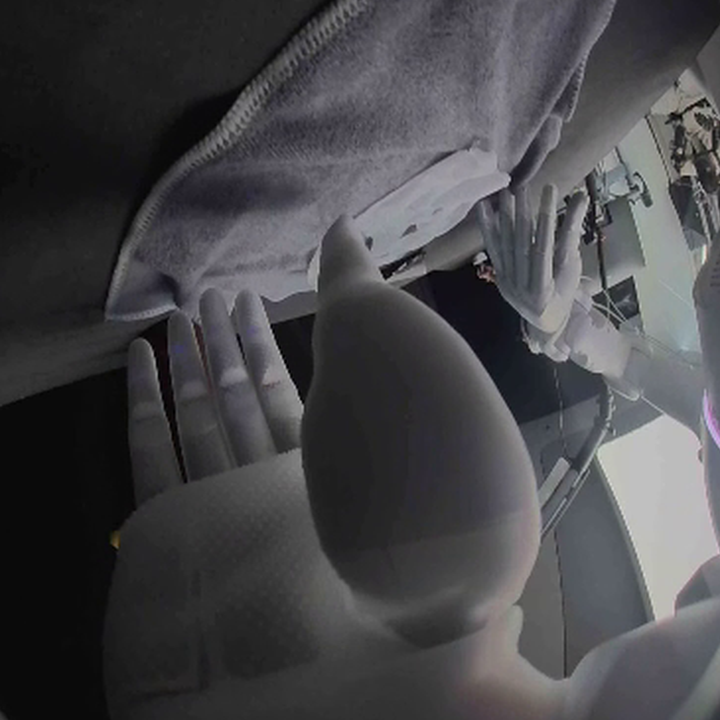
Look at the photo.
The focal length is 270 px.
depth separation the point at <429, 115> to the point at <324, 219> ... 5.7 cm
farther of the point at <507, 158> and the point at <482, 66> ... The point at <507, 158>
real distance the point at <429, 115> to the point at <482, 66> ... 3.2 cm
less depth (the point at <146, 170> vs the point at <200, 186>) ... The point at <146, 170>
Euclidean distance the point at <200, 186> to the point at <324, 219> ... 8.8 cm
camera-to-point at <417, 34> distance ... 6.0 cm
